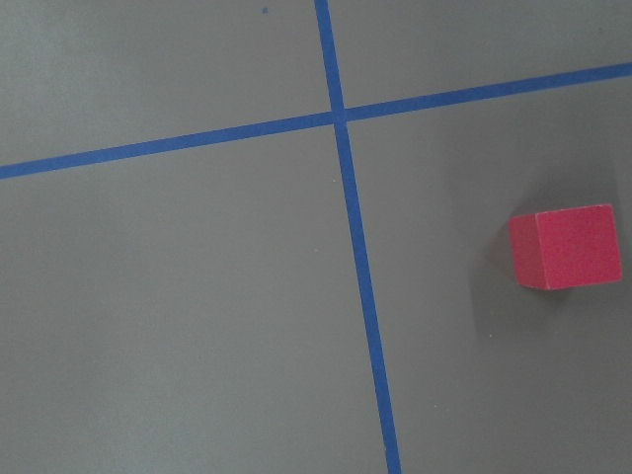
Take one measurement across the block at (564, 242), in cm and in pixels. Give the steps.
Real size: about 5.0 cm
Edges: (560, 209), (570, 287)
Apparent size = sqrt((570 - 560)^2 + (287 - 209)^2) = 79 px
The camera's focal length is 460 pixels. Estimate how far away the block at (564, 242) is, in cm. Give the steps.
Depth = focal length * real size / apparent size = 460 * 5.0 / 79 = 29.1 cm
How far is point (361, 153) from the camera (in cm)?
35.3
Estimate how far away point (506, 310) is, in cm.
34.7
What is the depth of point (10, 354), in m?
0.363
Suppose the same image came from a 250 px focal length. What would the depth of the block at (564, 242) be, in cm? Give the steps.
Depth = focal length * real size / apparent size = 250 * 5.0 / 79 = 15.8 cm
